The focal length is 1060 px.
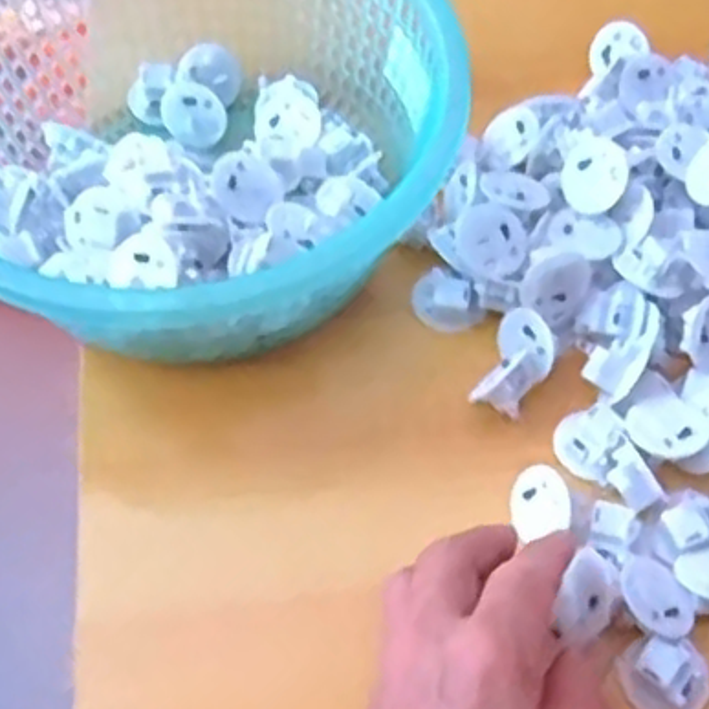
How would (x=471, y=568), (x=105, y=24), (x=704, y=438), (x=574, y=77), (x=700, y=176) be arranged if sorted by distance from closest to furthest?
1. (x=471, y=568)
2. (x=704, y=438)
3. (x=700, y=176)
4. (x=105, y=24)
5. (x=574, y=77)

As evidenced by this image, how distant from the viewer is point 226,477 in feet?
1.487

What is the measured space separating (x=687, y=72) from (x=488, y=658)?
1.177ft

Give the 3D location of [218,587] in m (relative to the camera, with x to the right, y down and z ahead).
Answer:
(-0.054, 0.092, 0.419)

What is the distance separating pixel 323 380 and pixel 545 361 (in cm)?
10.0

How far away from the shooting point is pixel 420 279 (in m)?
0.493

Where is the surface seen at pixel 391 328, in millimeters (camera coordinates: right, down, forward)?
(17, -12, 490)

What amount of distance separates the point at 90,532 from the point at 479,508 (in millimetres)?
158

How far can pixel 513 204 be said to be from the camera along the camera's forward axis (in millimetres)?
480

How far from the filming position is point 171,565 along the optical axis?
1.386ft

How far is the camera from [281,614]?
1.347 ft

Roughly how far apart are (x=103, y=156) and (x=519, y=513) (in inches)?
9.80

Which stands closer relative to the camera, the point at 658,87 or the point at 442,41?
the point at 442,41

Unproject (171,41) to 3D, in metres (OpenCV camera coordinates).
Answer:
(-0.094, -0.161, 0.552)

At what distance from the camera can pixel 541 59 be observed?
1.992 ft

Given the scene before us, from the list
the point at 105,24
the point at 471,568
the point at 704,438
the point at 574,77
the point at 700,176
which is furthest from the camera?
the point at 574,77

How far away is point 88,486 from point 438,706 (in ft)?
0.636

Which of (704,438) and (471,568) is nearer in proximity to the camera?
(471,568)

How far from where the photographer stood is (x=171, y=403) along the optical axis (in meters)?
0.467

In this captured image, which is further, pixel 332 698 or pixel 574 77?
pixel 574 77

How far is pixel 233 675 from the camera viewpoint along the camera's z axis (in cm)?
39.0

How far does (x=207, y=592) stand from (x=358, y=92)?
0.860 feet

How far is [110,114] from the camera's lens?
0.561 meters
